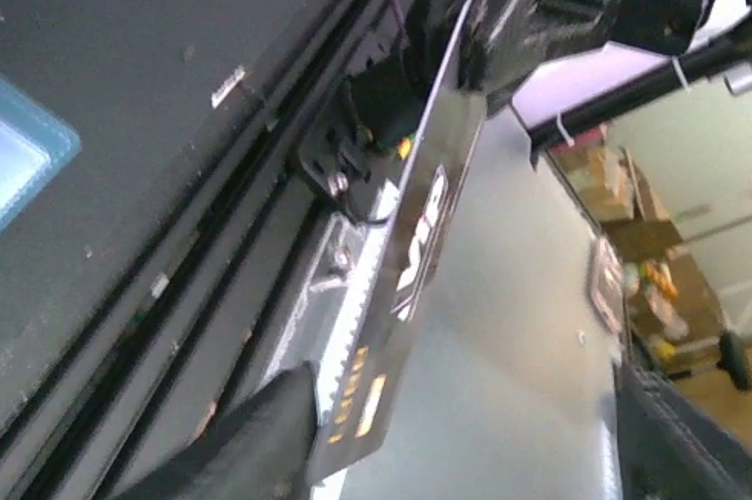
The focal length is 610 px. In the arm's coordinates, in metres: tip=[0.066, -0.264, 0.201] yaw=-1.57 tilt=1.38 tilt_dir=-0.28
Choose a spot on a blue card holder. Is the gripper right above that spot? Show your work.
Blue card holder: at (22, 143)
Where the gripper would land: (380, 429)
Offset right in the image ≈ -0.055 m
Offset up in the image ≈ 0.115 m
Image right, in the arm's axes = (cos(yaw), sin(yaw)) = (cos(-1.57), sin(-1.57)) = (0.001, -1.000)
Image up, in the arm's axes = (-sin(yaw), cos(yaw)) = (1.000, 0.001)
Move = offset right · image right + offset up · image up = -0.055 · (0.001, -1.000) + 0.115 · (1.000, 0.001) = (0.115, 0.055) m
Target = tip + move = (0.066, -0.264) + (0.115, 0.055) = (0.181, -0.209) m
Distance to move = √(0.115² + 0.055²) = 0.127 m
Lined up (within 0.02 m)? 0.127 ≥ 0.02, so no
